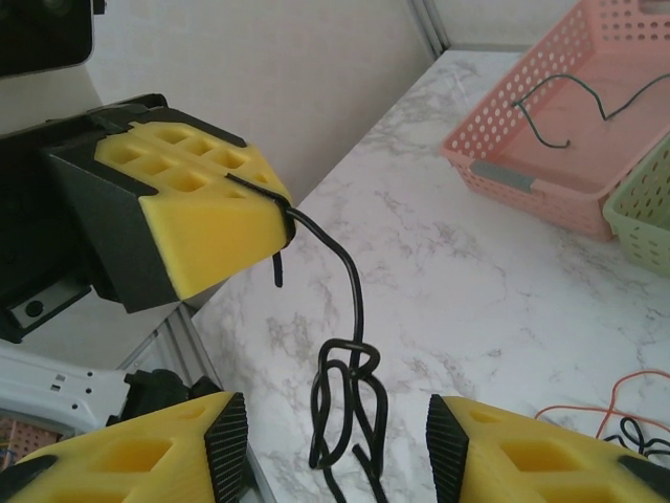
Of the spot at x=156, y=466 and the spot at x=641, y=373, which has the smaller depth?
The spot at x=156, y=466
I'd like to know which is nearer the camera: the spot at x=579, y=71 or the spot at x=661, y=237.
The spot at x=661, y=237
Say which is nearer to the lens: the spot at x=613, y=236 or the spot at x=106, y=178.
The spot at x=106, y=178
